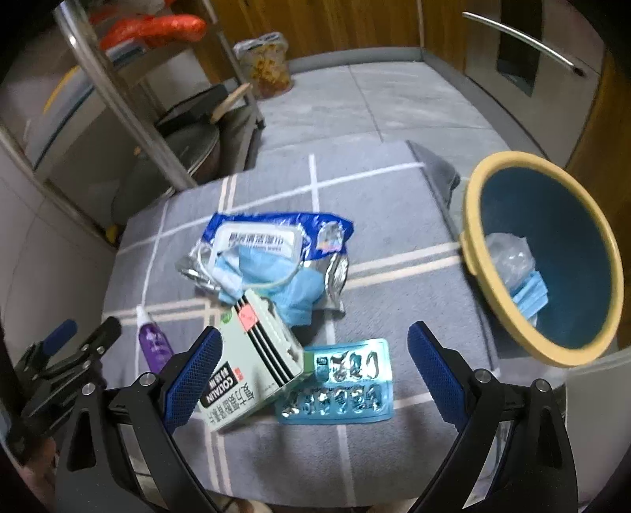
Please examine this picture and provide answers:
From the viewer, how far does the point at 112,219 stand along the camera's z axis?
400mm

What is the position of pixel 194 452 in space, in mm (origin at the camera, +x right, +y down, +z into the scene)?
(-124, 196, 165)

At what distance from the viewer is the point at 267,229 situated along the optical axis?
0.234 meters

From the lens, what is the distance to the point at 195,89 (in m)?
0.885

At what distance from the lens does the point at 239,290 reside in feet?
0.622

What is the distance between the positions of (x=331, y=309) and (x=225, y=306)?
4.40 inches

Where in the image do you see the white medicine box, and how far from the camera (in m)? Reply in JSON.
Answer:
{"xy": [252, 362], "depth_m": 0.151}

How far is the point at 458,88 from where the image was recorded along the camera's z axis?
0.723 m

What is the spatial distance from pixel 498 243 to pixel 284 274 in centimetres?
36.2

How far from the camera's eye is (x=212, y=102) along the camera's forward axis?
0.548 m

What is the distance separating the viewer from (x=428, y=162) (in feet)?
0.998

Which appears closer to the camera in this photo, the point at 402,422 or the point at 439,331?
the point at 402,422

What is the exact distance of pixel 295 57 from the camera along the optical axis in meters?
0.954

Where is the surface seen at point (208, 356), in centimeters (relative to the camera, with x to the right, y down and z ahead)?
(-4.6, 4.0, 9.0)

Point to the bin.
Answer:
(553, 252)

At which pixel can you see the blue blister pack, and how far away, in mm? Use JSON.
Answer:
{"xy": [343, 389], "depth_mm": 170}

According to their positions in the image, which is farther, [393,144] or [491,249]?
[491,249]

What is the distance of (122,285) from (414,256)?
1.326 feet

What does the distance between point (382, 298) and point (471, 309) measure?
8.3 centimetres

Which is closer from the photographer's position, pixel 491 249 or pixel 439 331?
pixel 439 331

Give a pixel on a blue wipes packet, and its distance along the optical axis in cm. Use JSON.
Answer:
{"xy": [273, 241], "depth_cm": 22.8}

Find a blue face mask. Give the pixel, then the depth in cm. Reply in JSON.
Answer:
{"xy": [282, 283], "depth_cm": 17.3}
